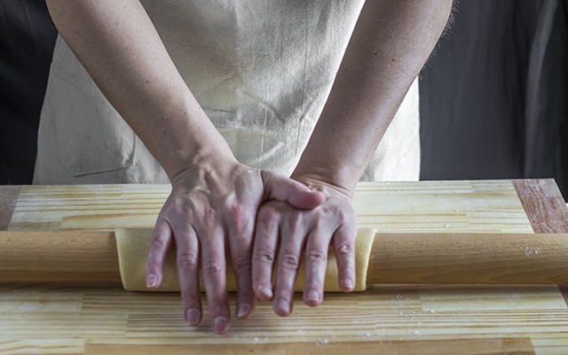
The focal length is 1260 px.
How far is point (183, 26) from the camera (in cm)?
130.3
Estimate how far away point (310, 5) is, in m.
1.311
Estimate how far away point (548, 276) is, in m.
1.093
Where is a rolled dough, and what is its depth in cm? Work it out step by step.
Pixel: (169, 281)
Edge pixels: (118, 260), (366, 265)
Apparent span = √((366 − 118)² + (265 − 260)²) = 248 px
True span ≈ 21.5 cm
Distance = focal length × true span ÷ apparent span = 1260 × 21.5 ÷ 248 = 109.2 cm
